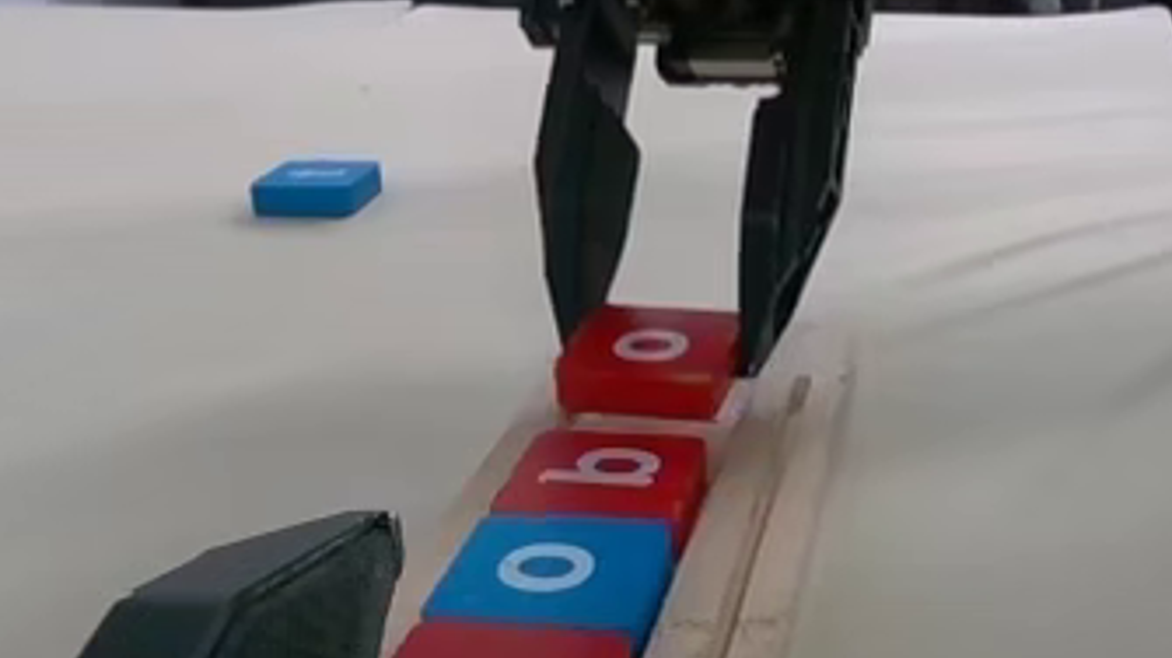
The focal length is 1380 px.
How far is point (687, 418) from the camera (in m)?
0.24
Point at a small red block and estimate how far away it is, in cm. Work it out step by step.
Pixel: (641, 362)
Opposite edges: (561, 358), (736, 367)
Apparent span = √((736 − 561)² + (367 − 358)²) = 175 px
Real span ≈ 3.1 cm
Distance from the camera = focal length × real span / apparent span = 1380 × 3.1 / 175 = 24.4 cm
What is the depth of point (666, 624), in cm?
19.3
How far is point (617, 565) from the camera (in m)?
0.20
